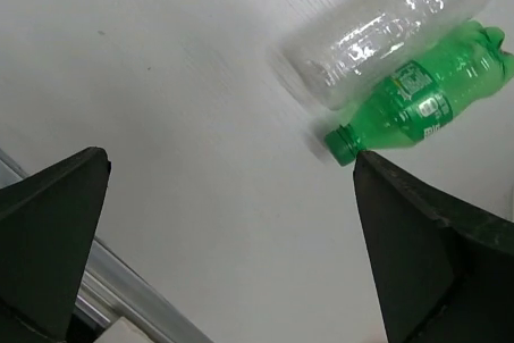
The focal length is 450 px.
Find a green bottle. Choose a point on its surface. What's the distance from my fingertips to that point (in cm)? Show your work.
Where the fingertips would meet: at (228, 159), depth ≈ 14.9 cm
Green bottle: at (423, 93), depth ≈ 33.7 cm
Ahead = object depth - fingertip depth = 33.7 - 14.9 = 18.8 cm
Right of the fingertips ≈ 14.2 cm
Down from the fingertips ≈ -2.8 cm
Total distance = sqrt(ahead^2 + right^2 + down^2) = sqrt(18.8^2 + 14.2^2 + (-2.8)^2) = 23.7 cm
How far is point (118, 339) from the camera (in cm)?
41.9
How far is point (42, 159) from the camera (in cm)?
38.8
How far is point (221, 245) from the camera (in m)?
0.414
